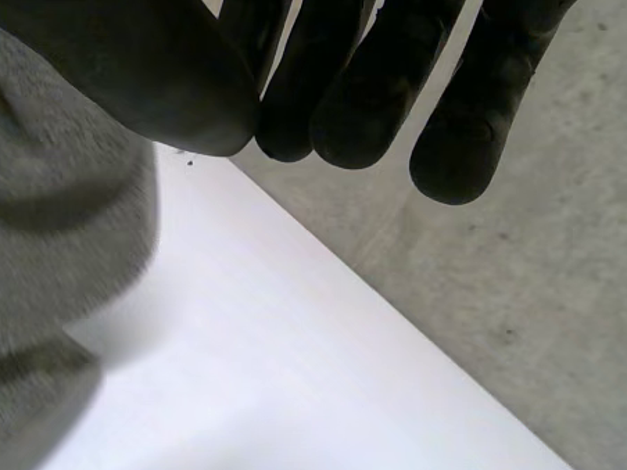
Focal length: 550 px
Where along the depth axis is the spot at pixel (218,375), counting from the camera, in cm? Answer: 44.0 cm.
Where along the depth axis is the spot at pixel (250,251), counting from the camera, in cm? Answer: 65.9 cm.
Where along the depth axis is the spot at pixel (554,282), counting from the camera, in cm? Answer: 66.9 cm.
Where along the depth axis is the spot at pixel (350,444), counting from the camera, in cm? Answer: 46.6 cm.
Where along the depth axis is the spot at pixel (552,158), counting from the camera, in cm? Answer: 66.2 cm.
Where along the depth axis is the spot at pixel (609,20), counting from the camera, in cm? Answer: 62.2 cm.
